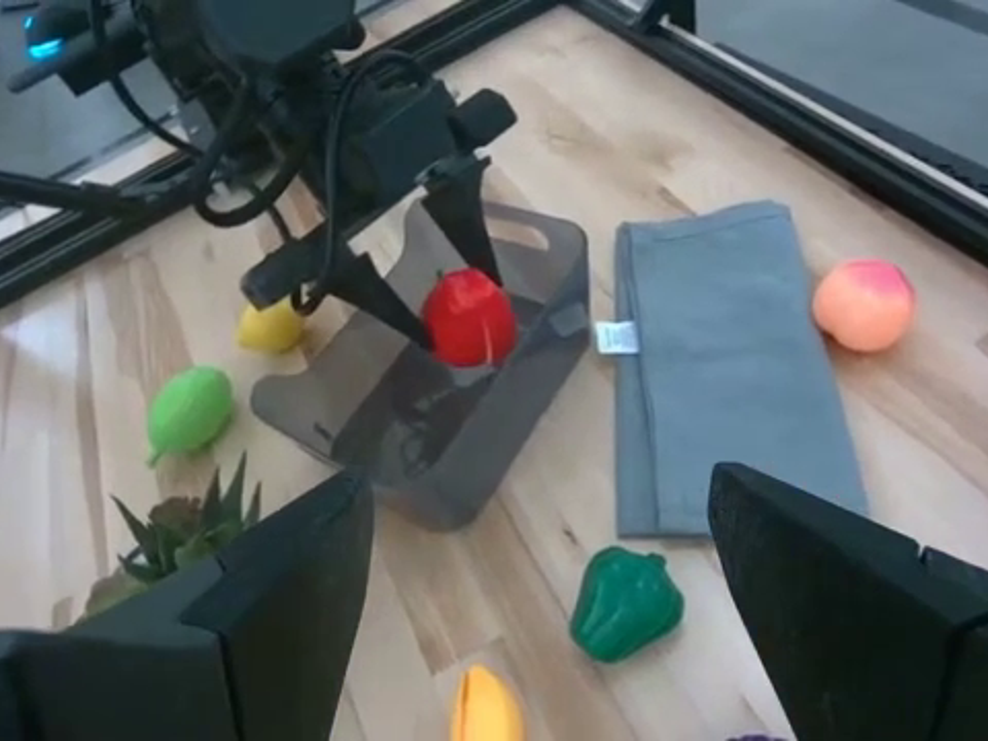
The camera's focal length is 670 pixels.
Which sideways direction should the gripper take to stay clear of the peach-coloured toy fruit at (863, 305)?

left

Is the end effector positioned to the left of the grey-blue cloth at (727, 392)? Yes or no?

yes

